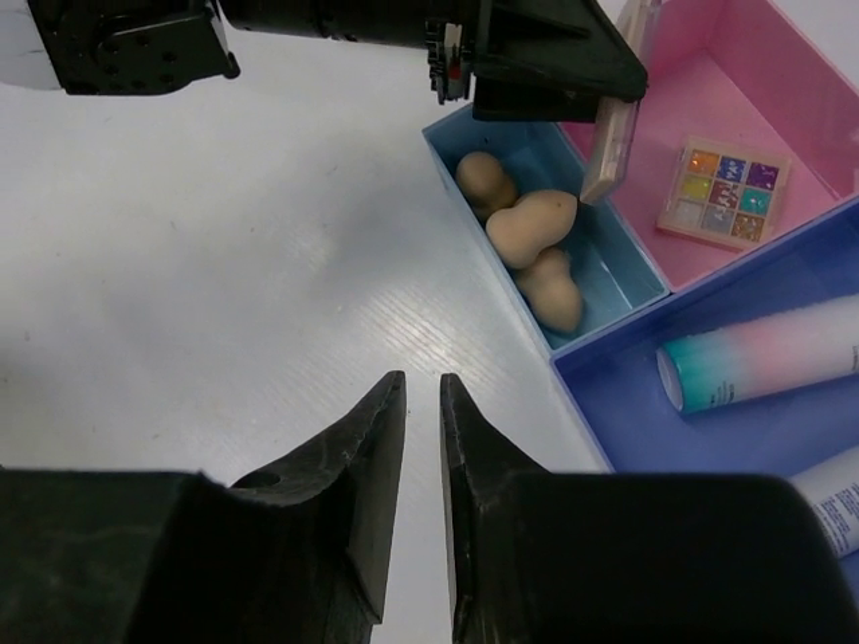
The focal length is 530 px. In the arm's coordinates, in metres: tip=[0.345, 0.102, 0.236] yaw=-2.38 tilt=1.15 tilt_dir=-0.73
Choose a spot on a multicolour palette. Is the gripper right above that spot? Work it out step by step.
Multicolour palette: at (729, 187)
Spot straight below the gripper: (493, 433)
Error right in the image ≈ 0.167 m
Error up in the image ≈ 0.160 m
Image right, in the arm's axes = (cos(yaw), sin(yaw)) = (cos(-2.38), sin(-2.38)) = (-0.724, -0.690)
Image up, in the arm's axes = (-sin(yaw), cos(yaw)) = (0.690, -0.724)
Move = error right × image right + error up × image up = 0.167 × (-0.724, -0.690) + 0.160 × (0.690, -0.724) = (-0.011, -0.231) m
Goal = tip + move = (0.345, 0.102) + (-0.011, -0.231) = (0.334, -0.129) m
Distance to move = √((-0.011)² + (-0.231)²) = 0.231 m
Lined up (within 0.02 m)? 0.231 ≥ 0.02, so no
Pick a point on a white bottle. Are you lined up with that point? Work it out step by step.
White bottle: at (827, 486)
Spot straight below the gripper: (493, 433)
Error right in the image ≈ 0.181 m
Error up in the image ≈ -0.033 m
Image right, in the arm's axes = (cos(yaw), sin(yaw)) = (cos(-2.38), sin(-2.38)) = (-0.724, -0.690)
Image up, in the arm's axes = (-sin(yaw), cos(yaw)) = (0.690, -0.724)
Move = error right × image right + error up × image up = 0.181 × (-0.724, -0.690) + (-0.033) × (0.690, -0.724) = (-0.154, -0.101) m
Goal = tip + move = (0.345, 0.102) + (-0.154, -0.101) = (0.191, 0.001) m
Distance to move = √((-0.154)² + (-0.101)²) = 0.184 m
Lined up (within 0.02 m)? 0.184 ≥ 0.02, so no
